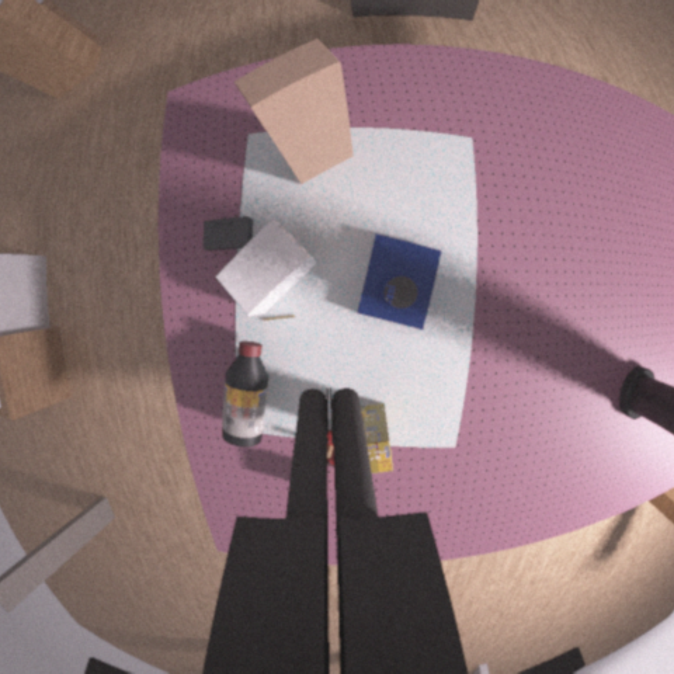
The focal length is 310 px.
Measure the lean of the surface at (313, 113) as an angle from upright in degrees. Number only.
0
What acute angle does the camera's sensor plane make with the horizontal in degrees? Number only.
10
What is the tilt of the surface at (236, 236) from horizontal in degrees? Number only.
0
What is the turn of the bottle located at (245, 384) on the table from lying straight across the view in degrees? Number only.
80
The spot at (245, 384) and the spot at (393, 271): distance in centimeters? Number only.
22
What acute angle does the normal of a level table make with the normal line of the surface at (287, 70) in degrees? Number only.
0
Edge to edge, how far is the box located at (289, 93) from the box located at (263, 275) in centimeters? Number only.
6
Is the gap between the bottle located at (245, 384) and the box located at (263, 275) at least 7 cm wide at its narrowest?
no
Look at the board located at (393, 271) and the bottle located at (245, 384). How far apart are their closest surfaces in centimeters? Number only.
12
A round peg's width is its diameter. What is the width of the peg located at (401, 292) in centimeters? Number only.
4
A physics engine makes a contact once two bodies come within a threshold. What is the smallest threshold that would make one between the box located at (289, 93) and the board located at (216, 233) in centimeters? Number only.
8
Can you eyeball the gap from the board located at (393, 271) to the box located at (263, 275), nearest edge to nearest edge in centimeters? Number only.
6
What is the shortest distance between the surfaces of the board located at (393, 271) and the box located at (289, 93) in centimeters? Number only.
11
